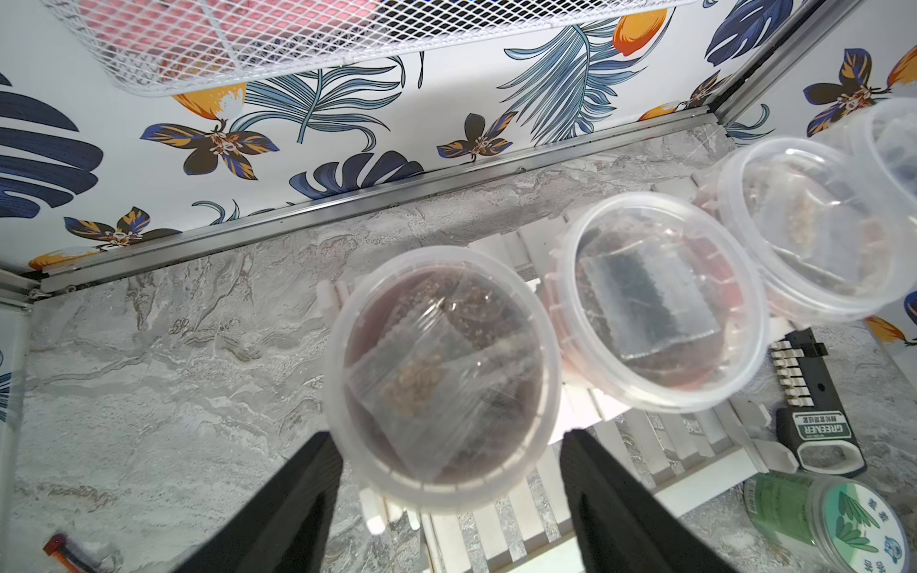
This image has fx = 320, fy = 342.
1. How far in front of the end effector tip, along its axis, is the container seen at x=654, y=291? Roughly is fine.
3 cm.
2. In the picture from the camera on the wrist, what's the up/down difference between the container seen at x=654, y=291 and the gripper's direction line? Roughly is fine.
Up 3 cm.
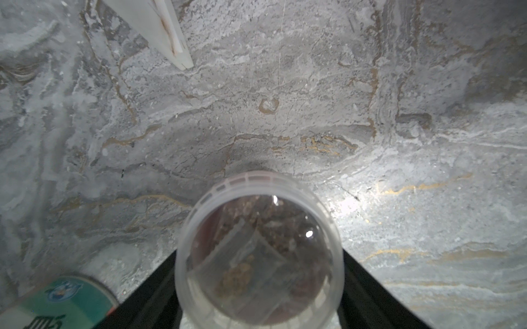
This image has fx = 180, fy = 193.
3. In the picture from the camera on the wrist, what's the up/down difference between the container seen at x=72, y=303 and the gripper's direction line? Roughly is fine.
Down 5 cm.
